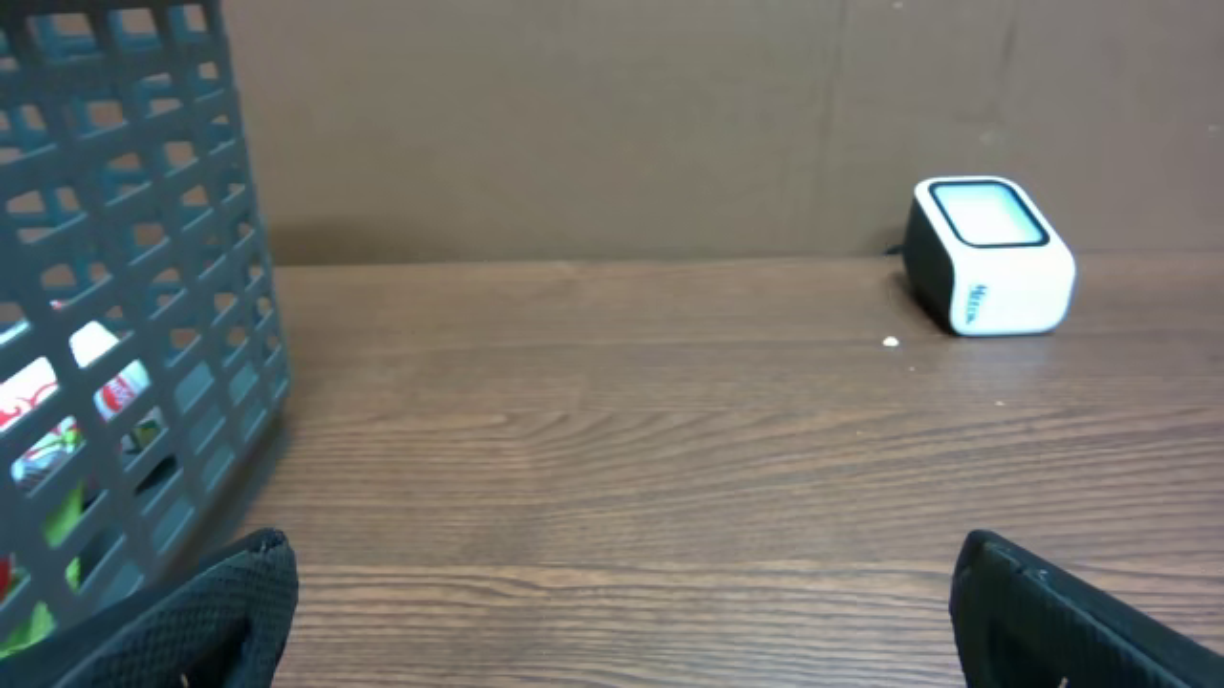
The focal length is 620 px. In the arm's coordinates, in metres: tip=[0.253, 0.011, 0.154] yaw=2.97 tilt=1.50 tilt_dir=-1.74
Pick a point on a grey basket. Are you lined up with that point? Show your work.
Grey basket: pixel (134, 245)
Where the gripper would land if lowered straight down: below the image
Error right in the image ~ -0.185 m
Error up in the image ~ 0.157 m
Image right, in the arm's axes = (cos(yaw), sin(yaw)) = (cos(2.97), sin(2.97)) = (-0.985, 0.171)
Image up, in the arm's axes = (-sin(yaw), cos(yaw)) = (-0.171, -0.985)
Move = error right * image right + error up * image up = -0.185 * (-0.985, 0.171) + 0.157 * (-0.171, -0.985) = (0.155, -0.186) m
New position = tip + move = (0.253, 0.011) + (0.155, -0.186) = (0.408, -0.175) m
Distance to move = sqrt(0.155**2 + (-0.186)**2) = 0.242 m
Lined up (within 0.02 m)? 0.242 >= 0.02, so no
